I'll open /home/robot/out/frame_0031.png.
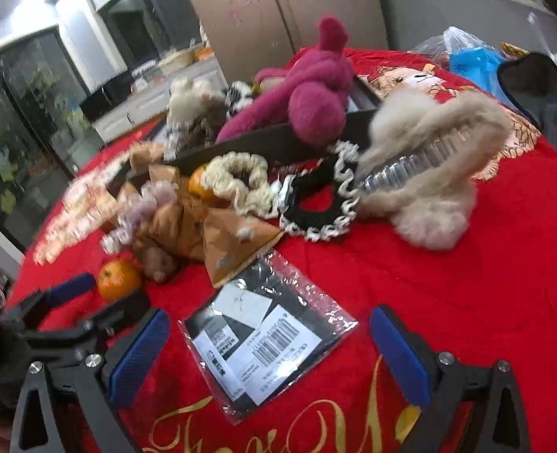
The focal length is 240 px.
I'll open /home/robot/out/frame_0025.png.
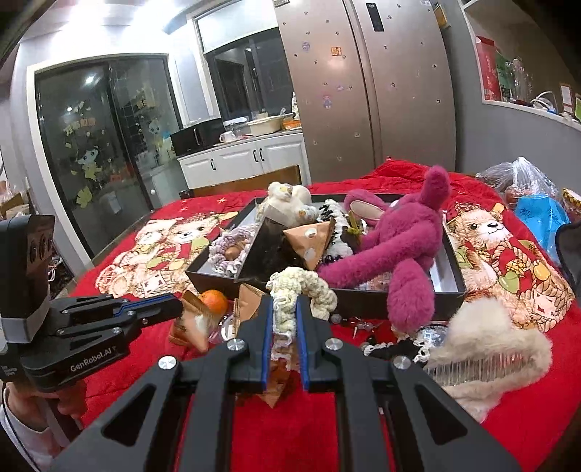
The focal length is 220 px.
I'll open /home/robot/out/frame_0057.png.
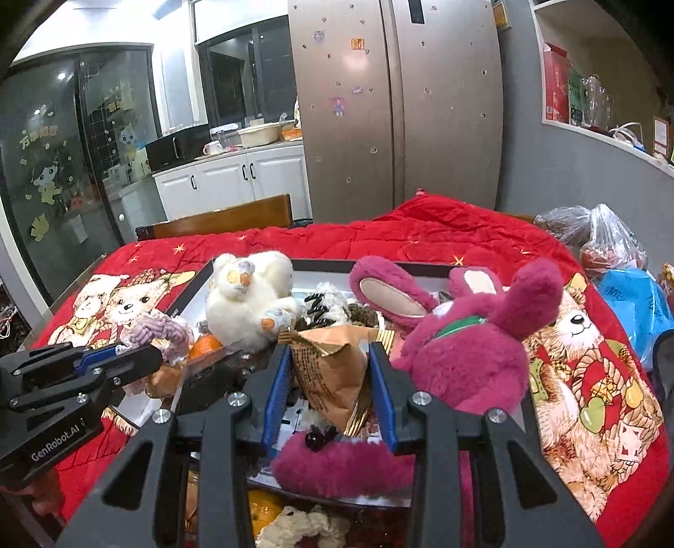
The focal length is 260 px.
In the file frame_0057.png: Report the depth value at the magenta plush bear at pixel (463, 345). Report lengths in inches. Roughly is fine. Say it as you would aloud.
five inches
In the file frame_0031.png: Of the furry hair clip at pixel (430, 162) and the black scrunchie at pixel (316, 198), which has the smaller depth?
the furry hair clip
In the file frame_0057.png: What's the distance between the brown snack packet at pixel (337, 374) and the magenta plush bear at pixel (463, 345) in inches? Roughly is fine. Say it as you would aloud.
three inches
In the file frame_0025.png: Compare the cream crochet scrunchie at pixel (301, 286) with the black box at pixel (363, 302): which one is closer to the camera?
the cream crochet scrunchie
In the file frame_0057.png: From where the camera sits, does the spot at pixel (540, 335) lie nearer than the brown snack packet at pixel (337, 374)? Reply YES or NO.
NO
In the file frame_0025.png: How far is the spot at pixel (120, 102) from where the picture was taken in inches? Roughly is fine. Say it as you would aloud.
fifty inches
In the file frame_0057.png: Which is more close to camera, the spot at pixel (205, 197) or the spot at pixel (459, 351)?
the spot at pixel (459, 351)
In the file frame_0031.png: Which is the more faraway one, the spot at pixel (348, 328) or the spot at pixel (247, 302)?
the spot at pixel (247, 302)
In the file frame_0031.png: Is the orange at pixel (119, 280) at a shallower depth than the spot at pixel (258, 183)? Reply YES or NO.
YES
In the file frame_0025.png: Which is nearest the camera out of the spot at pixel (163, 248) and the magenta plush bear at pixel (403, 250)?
the magenta plush bear at pixel (403, 250)
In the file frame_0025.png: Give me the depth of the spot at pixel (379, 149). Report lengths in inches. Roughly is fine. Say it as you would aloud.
forty-two inches
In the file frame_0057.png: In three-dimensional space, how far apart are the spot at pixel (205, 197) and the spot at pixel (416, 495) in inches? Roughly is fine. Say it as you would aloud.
seventy-eight inches
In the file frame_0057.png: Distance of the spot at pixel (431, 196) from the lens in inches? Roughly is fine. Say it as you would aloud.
fifteen inches
